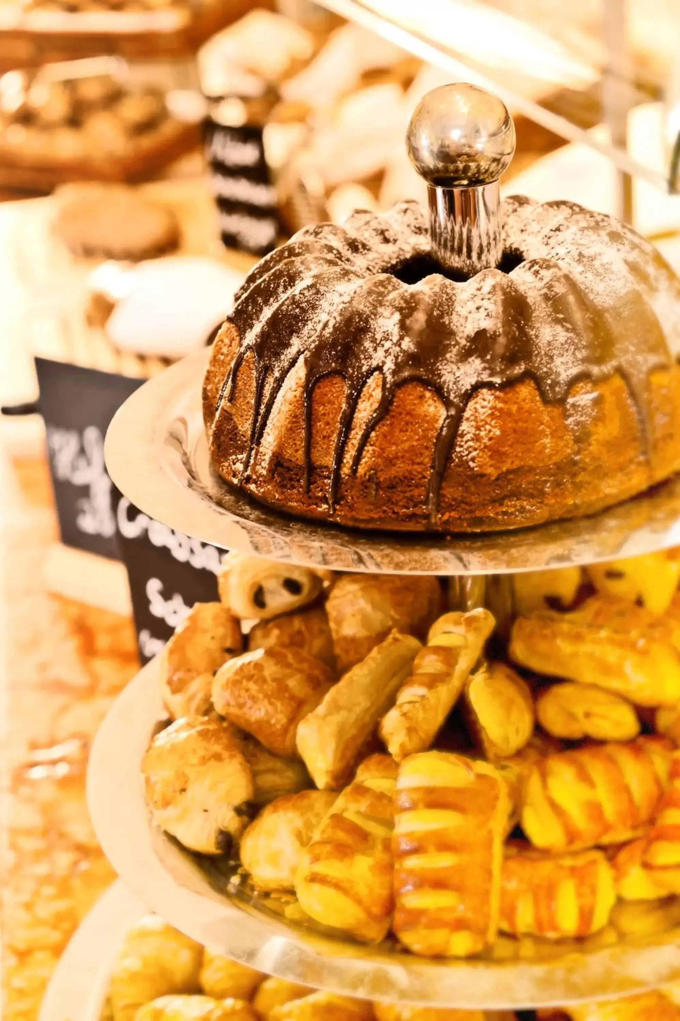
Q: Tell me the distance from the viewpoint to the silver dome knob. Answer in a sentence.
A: Judging by eye, the silver dome knob is 760 millimeters from the camera.
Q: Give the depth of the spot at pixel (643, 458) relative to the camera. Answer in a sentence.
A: The range from the camera to the spot at pixel (643, 458) is 776 millimeters.
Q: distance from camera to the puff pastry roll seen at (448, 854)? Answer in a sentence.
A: The puff pastry roll seen at (448, 854) appears at a camera distance of 768 millimeters.
